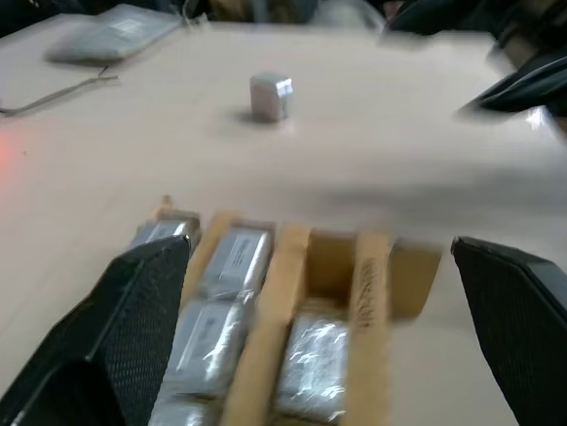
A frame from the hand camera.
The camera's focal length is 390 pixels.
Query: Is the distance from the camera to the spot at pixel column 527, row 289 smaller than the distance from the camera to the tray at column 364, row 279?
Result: Yes.
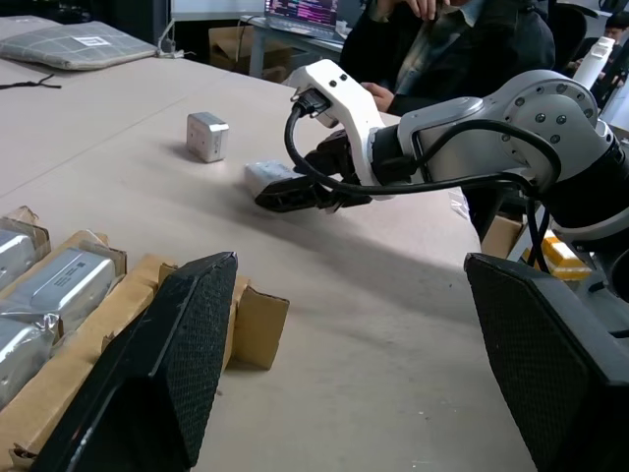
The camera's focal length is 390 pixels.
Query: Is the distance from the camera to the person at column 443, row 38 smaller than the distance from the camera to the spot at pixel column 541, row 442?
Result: No.
